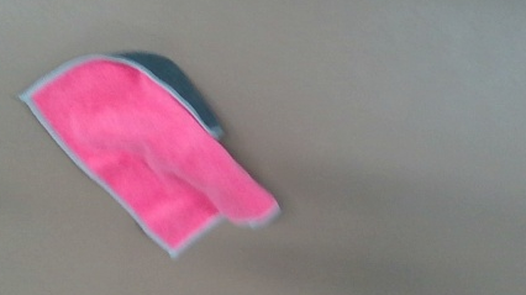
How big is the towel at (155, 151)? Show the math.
True span ≈ 22.2 cm
Endpoints: (80, 58), (214, 224)
Span in the image = sqrt((214 - 80)^2 + (224 - 58)^2) = 213 px
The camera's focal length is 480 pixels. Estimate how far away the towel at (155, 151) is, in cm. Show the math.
Depth = focal length * true span / span in the image = 480 * 22.2 / 213 = 50.0 cm
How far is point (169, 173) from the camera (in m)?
0.501
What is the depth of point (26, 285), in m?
0.542
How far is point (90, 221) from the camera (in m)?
0.522
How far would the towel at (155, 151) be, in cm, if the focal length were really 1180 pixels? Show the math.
Depth = focal length * true span / span in the image = 1180 * 22.2 / 213 = 123.0 cm
